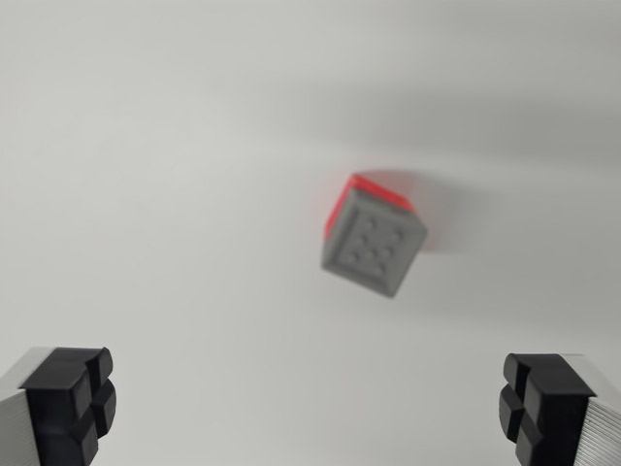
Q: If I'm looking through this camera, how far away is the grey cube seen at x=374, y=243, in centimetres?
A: ~33.1 cm
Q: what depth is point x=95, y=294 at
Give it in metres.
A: ~0.458 m
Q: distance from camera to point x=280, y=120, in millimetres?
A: ~416 mm
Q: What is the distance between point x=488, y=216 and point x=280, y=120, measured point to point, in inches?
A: ~7.8 in
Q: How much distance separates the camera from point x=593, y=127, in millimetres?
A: ~408 mm
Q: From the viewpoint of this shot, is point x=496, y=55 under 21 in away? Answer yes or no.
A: Yes
